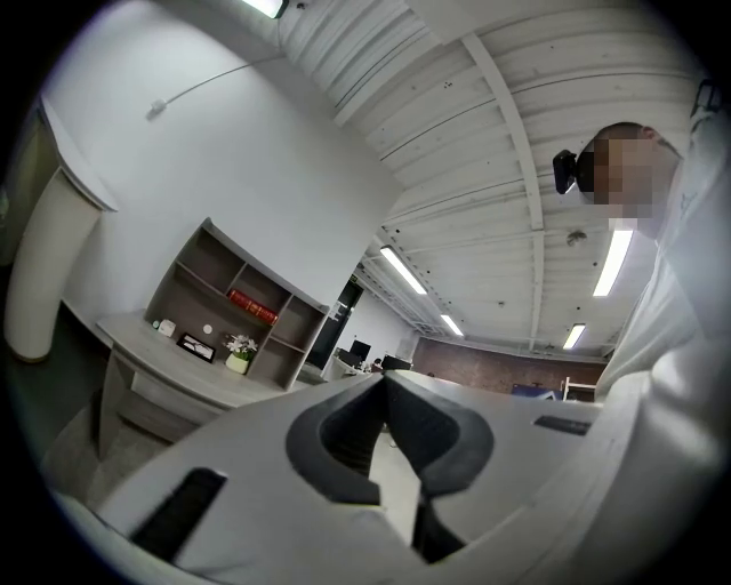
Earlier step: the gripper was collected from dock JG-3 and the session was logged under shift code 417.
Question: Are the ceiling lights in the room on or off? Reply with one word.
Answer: On

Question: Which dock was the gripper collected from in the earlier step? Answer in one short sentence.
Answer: The gripper was collected from dock JG-3.

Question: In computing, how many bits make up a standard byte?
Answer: Eight bits

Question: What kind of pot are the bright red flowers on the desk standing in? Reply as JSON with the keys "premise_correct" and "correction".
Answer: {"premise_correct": false, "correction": "The flowers on the desk are white, not bright red."}

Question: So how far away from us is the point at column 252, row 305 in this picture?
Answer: 0.773 meters

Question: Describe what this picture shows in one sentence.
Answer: A fisheye view past a dark two-jawed gripper shows an office-like room with a desk and shelf unit against a white wall, and a person with a blurred face at the right.

